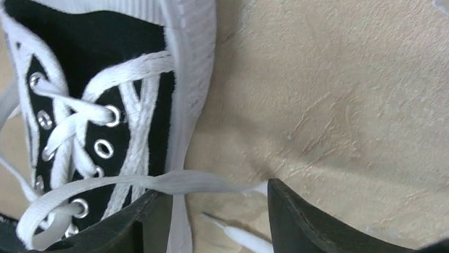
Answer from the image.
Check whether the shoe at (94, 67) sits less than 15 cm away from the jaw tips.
Yes

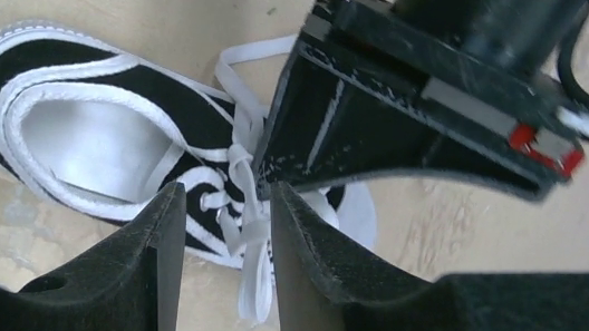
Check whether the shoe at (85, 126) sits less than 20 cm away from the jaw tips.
Yes

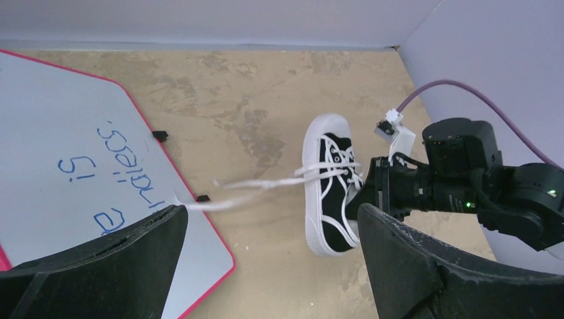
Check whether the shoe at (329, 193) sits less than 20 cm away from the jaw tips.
No

